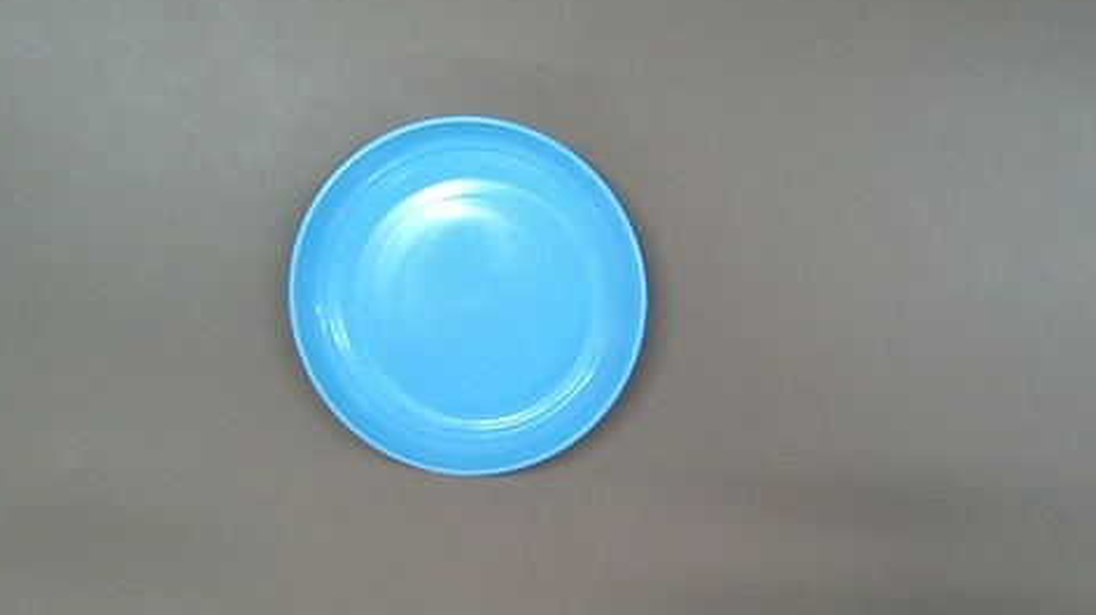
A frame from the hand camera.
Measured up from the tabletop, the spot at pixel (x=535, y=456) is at 0.02 m.
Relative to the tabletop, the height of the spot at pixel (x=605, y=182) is 0.00 m.
